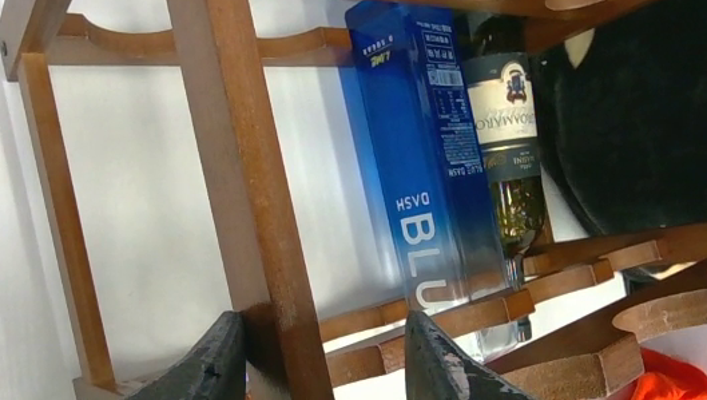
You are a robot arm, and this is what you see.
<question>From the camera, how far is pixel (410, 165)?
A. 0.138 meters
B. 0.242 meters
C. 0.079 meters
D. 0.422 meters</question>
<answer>D</answer>
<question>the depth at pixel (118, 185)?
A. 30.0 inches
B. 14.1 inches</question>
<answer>B</answer>
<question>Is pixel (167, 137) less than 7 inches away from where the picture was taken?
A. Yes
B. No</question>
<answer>B</answer>
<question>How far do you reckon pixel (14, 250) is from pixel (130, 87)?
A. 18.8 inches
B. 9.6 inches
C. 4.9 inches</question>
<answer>C</answer>
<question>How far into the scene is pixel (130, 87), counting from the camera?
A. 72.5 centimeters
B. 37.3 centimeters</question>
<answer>B</answer>
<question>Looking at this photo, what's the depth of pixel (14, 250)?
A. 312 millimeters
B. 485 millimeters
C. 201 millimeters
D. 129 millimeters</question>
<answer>A</answer>
